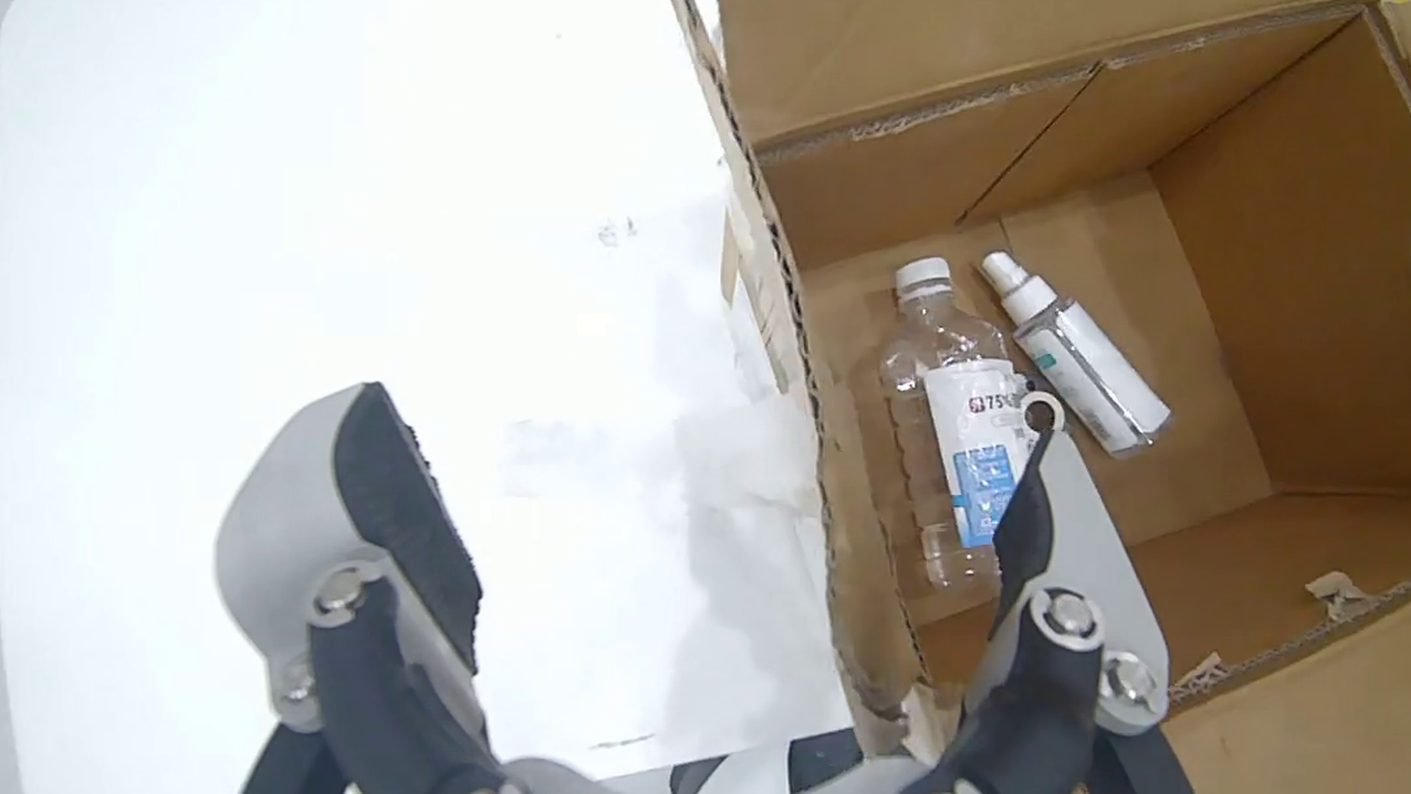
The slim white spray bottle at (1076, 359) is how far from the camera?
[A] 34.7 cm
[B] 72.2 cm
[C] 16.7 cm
[A]
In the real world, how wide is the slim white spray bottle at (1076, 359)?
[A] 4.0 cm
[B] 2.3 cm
[A]
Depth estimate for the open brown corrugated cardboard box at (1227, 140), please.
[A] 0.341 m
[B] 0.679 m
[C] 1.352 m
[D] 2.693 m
[A]
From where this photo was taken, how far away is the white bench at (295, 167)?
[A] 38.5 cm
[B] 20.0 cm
[A]
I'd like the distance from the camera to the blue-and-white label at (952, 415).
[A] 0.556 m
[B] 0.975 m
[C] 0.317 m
[C]
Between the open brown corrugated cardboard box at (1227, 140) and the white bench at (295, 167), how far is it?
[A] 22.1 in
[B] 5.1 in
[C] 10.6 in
[A]
